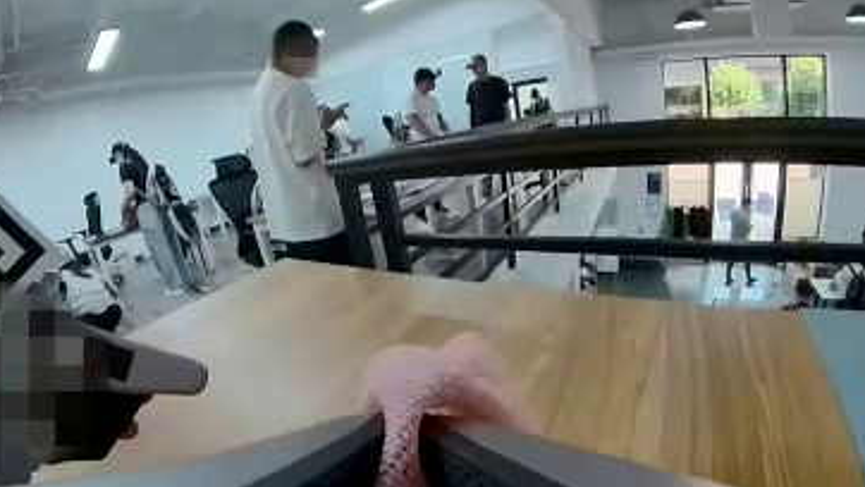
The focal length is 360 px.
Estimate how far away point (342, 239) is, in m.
1.506
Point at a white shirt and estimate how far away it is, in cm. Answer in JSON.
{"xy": [302, 208], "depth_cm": 140.3}
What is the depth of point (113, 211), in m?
4.455
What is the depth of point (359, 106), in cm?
624.8
